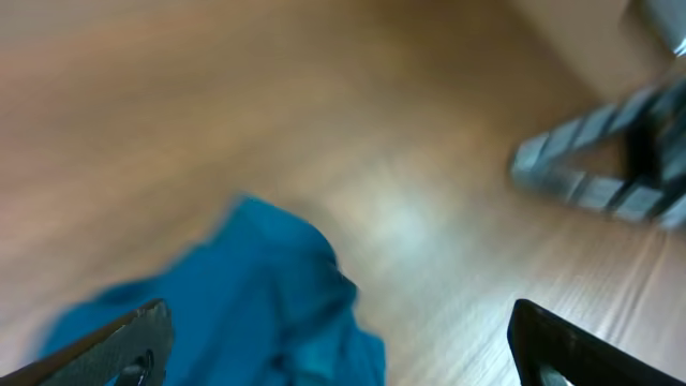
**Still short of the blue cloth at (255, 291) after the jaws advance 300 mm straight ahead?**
no

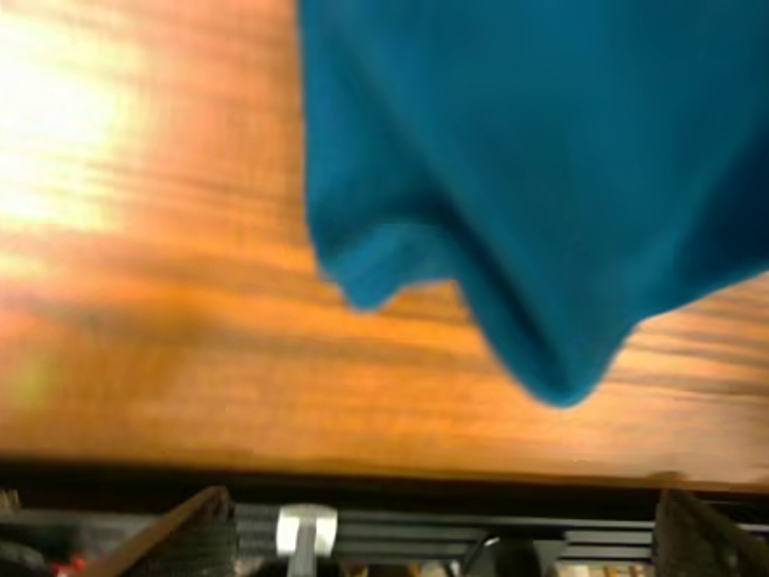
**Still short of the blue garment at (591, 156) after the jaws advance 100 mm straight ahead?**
no

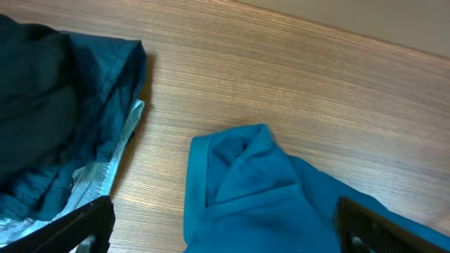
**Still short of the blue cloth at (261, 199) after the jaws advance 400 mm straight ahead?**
no

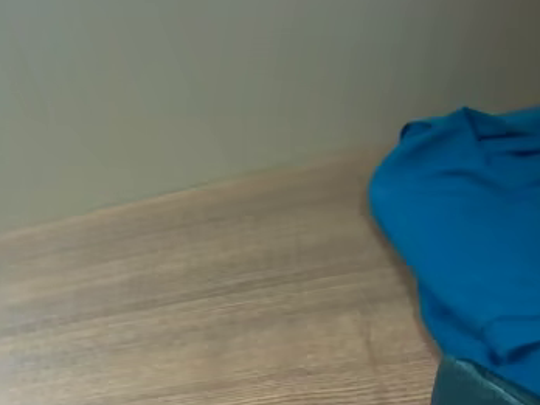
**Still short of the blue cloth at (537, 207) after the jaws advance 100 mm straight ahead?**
yes

